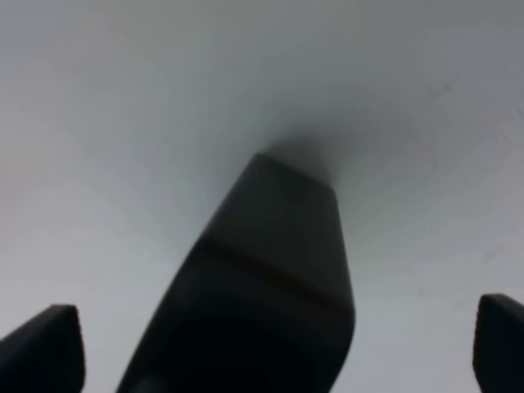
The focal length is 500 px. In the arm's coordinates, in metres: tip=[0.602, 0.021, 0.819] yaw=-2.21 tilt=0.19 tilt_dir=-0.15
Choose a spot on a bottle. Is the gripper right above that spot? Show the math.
Bottle: at (270, 270)
Going straight down, the gripper lands at: (274, 322)
Offset right in the image ≈ -0.001 m
Offset up in the image ≈ 0.023 m
Image right, in the arm's axes = (cos(yaw), sin(yaw)) = (cos(-2.21), sin(-2.21)) = (-0.597, -0.803)
Image up, in the arm's axes = (-sin(yaw), cos(yaw)) = (0.803, -0.597)
Move = offset right * image right + offset up * image up = -0.001 * (-0.597, -0.803) + 0.023 * (0.803, -0.597) = (0.019, -0.013) m
Target = tip + move = (0.602, 0.021) + (0.019, -0.013) = (0.621, 0.008) m
Length of the move = sqrt(0.019^2 + (-0.013)^2) = 0.023 m
Lined up (within 0.02 m)? 0.023 >= 0.02, so no
